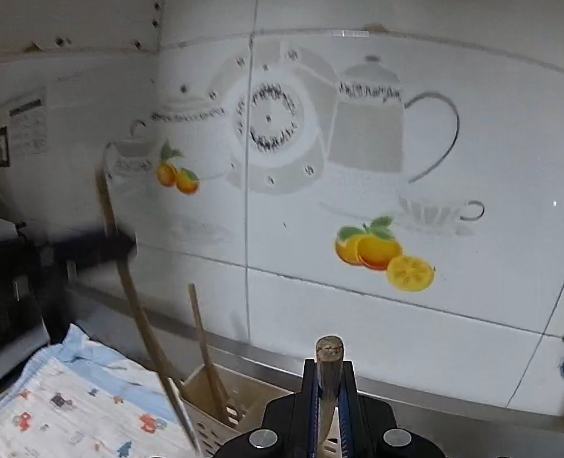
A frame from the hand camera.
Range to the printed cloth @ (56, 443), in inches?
About 14.0 in.
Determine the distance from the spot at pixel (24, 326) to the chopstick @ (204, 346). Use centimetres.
Somewhere around 26.8 cm.
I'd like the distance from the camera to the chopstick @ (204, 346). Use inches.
13.6 in from the camera.
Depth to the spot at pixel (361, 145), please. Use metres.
That's 0.300 m.
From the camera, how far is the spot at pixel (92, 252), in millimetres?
It's 147 mm away.
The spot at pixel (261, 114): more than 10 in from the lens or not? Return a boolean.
true
